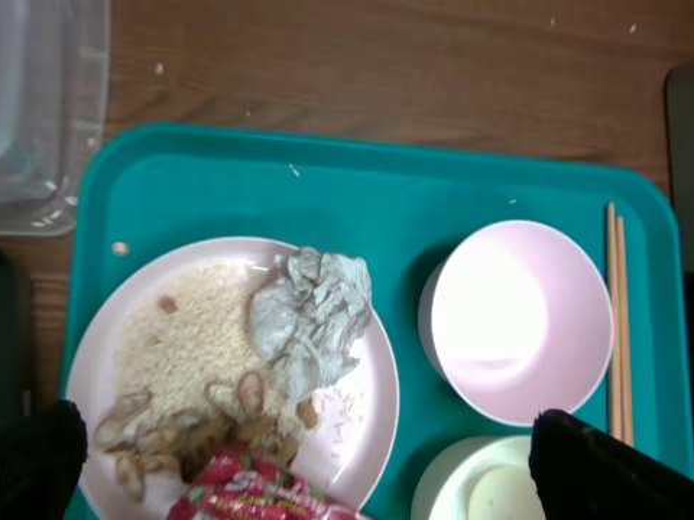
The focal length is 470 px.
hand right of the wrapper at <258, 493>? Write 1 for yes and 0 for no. 1
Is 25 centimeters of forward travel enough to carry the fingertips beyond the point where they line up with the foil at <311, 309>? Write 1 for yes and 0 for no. 1
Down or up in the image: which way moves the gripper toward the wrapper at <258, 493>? down
